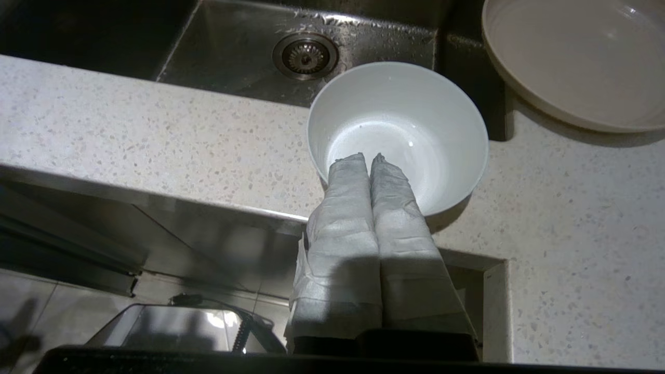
How much distance separates the camera from pixel (374, 149)? No need to be exact. Don't use digits.

Two hundred seventy-three millimetres

